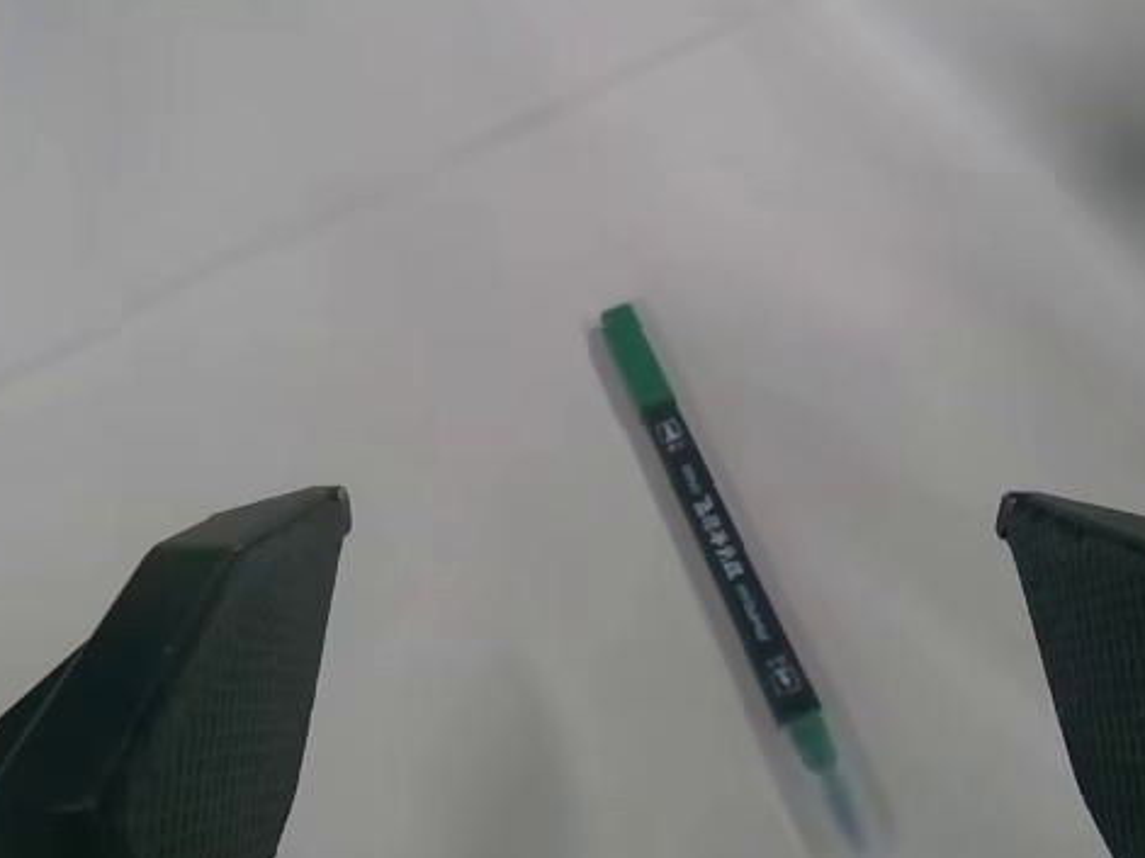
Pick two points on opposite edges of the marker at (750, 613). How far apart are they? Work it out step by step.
Actual span ~ 14.1 cm
Edges: (608, 312), (862, 848)
Span in the image = sqrt((862 - 608)**2 + (848 - 312)**2) = 593 px
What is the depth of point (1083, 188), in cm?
25.5
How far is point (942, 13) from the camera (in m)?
0.30
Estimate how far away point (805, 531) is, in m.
0.22
